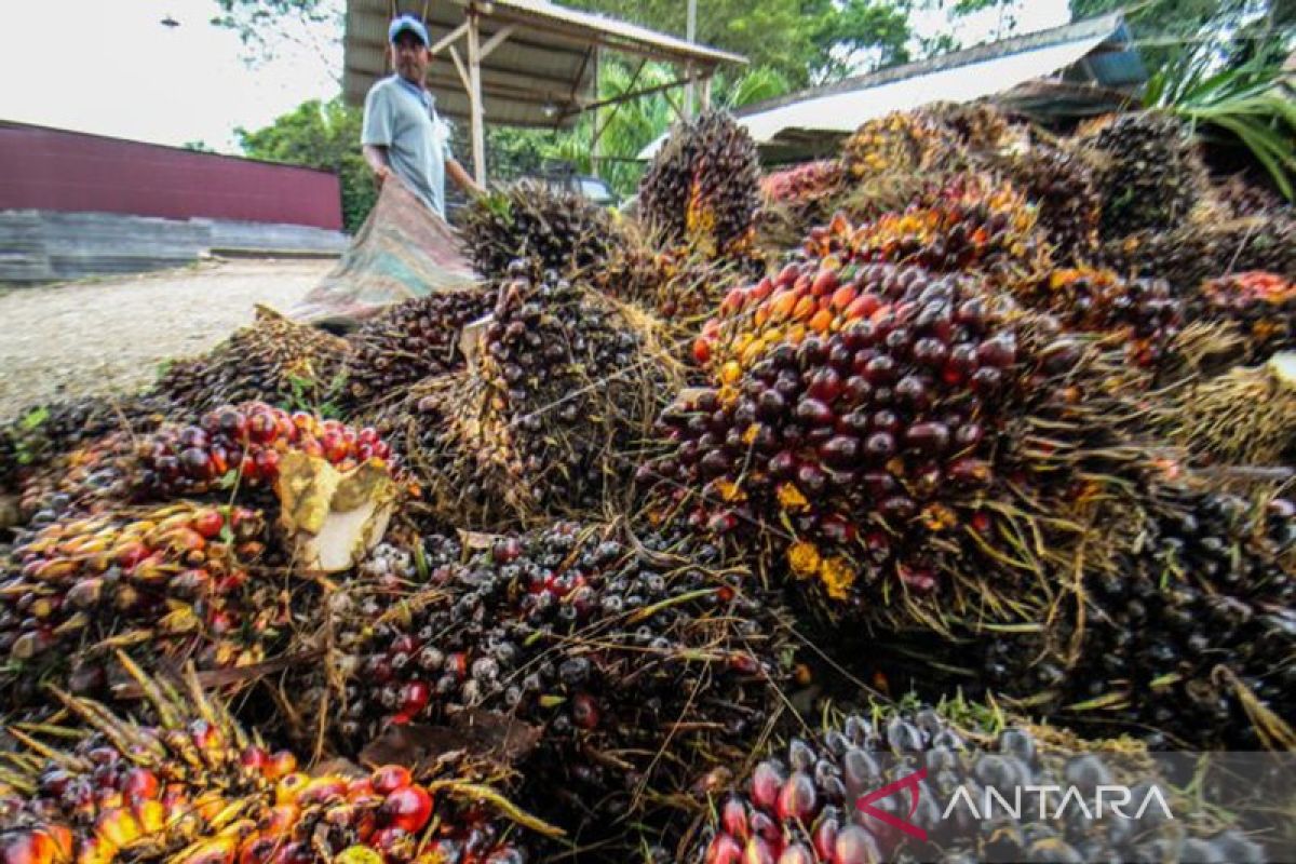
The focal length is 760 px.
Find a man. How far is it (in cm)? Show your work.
Location: (409, 123)
Endpoints: (394, 19), (441, 216)
Apparent span = sqrt((441 - 394)^2 + (216 - 19)^2) = 203 px
Real span ≈ 103.0 cm
Distance from the camera = focal length * real span / apparent span = 760 * 103.0 / 203 = 385.6 cm
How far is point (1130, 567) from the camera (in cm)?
127.9
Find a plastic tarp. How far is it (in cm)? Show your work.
Location: (389, 261)
Endpoints: (298, 320), (448, 223)
Apparent span = sqrt((448 - 298)^2 + (320 - 223)^2) = 179 px
Real span ≈ 71.1 cm
Distance from the camera = focal length * real span / apparent span = 760 * 71.1 / 179 = 301.9 cm
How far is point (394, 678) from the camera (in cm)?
118.2
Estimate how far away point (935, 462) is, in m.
1.20
